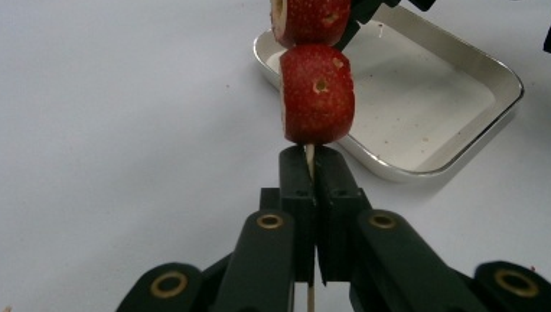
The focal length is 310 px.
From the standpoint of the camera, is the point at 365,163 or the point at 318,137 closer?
the point at 318,137

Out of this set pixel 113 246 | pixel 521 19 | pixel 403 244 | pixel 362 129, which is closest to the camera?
pixel 403 244

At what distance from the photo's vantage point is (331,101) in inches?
3.46

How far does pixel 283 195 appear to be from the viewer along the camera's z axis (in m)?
0.079

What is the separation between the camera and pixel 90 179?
0.530ft

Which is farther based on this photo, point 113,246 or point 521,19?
point 521,19

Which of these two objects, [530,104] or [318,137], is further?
[530,104]

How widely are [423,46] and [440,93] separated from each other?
0.057 meters

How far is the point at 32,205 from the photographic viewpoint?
0.151 metres

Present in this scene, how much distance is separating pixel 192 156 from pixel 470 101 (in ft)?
0.647

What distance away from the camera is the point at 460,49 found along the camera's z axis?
0.242 m

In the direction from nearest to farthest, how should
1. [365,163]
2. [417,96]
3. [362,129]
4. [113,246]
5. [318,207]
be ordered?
[318,207] → [113,246] → [365,163] → [362,129] → [417,96]

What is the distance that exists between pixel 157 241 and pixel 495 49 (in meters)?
0.312

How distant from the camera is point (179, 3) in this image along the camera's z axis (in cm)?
27.4

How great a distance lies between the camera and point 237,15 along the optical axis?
0.885ft

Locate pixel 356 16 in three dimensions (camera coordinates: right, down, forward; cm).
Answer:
(4.7, -7.9, 17.7)

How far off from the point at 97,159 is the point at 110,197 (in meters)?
0.027

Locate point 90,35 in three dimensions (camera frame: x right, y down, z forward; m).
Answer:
(-0.141, -0.092, 0.236)

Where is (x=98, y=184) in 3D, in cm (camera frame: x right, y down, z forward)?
(-9.1, 1.4, 16.1)

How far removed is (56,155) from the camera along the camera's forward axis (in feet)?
0.555

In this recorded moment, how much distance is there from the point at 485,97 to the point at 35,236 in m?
0.289

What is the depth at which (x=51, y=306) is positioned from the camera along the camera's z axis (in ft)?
0.412

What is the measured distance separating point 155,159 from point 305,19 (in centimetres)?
11.9
